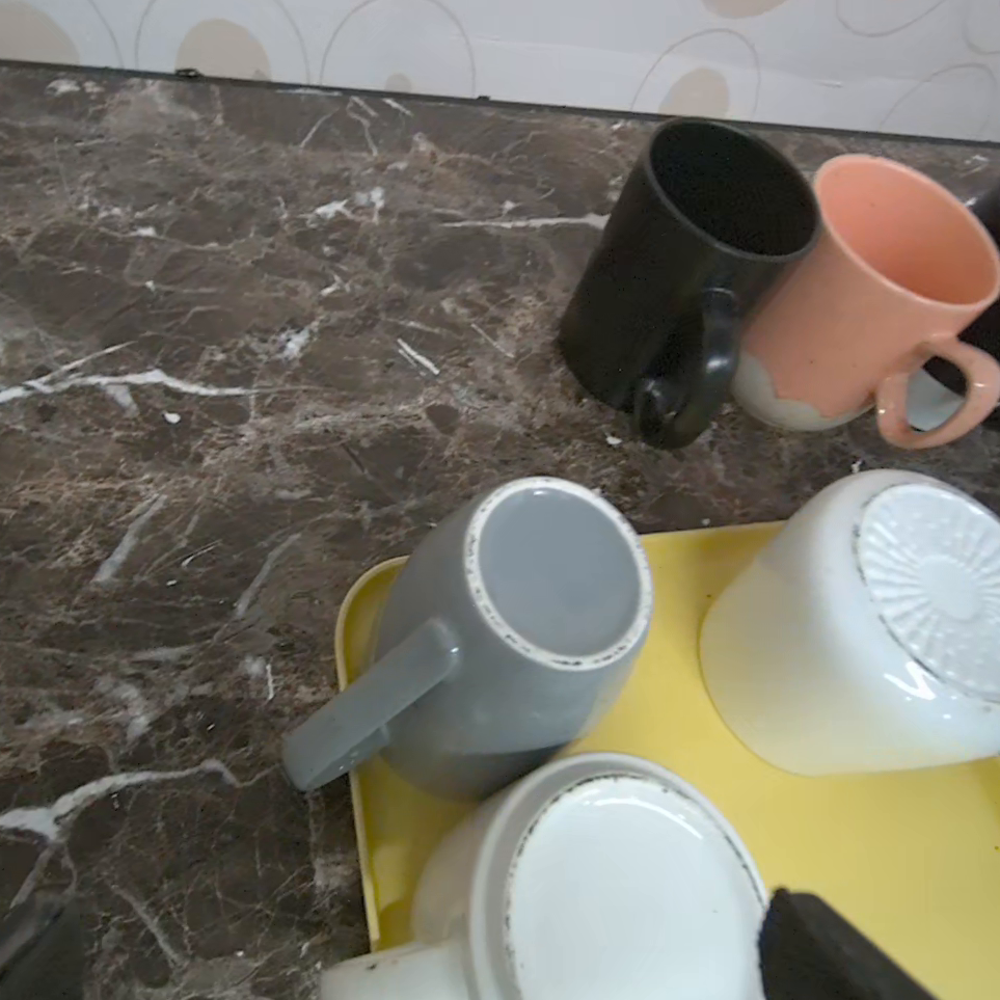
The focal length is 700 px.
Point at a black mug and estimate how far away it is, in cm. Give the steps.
Pixel: (657, 328)
Edge pixels: (602, 233), (746, 315)
Size in the image = √((746 − 602)² + (315 − 233)²) = 166 px
Real size ≈ 7.0 cm
Distance from the camera = focal length × real size / size in the image = 700 × 7.0 / 166 = 29.5 cm
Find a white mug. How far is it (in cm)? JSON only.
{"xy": [574, 965], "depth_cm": 16.2}
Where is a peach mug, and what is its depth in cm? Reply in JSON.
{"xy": [880, 298], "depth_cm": 28.9}
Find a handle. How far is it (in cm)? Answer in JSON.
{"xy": [340, 735], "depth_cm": 19.6}
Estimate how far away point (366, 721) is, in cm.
19.2
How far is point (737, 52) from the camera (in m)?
0.492
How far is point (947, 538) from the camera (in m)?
0.233
